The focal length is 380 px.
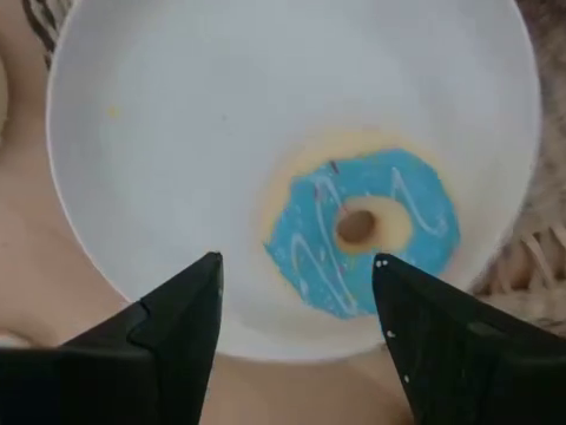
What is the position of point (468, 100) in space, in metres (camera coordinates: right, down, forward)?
(0.072, -0.043, 0.150)

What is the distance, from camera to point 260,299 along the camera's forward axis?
0.603 feet

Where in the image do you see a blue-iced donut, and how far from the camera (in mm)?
[363,230], 159 mm

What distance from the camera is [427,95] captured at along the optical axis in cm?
15.6

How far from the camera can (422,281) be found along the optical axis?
3.38 inches

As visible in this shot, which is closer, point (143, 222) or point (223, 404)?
point (143, 222)

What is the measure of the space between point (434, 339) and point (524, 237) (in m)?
0.15

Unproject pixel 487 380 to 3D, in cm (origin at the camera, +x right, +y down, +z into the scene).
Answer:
(3.3, 2.7, 6.2)

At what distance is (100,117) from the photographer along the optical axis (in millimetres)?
158

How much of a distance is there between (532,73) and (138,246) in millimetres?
173

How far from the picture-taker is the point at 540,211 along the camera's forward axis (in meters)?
0.19

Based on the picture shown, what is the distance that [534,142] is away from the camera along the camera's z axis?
0.497 feet

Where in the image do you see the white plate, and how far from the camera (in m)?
(185, 141), 0.170 m

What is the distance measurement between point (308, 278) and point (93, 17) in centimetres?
13.2

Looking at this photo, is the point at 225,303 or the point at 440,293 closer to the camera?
the point at 440,293

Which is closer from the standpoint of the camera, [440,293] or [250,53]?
[440,293]

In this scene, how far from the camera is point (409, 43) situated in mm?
150

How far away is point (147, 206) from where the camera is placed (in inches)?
6.76

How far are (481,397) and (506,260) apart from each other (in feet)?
0.53
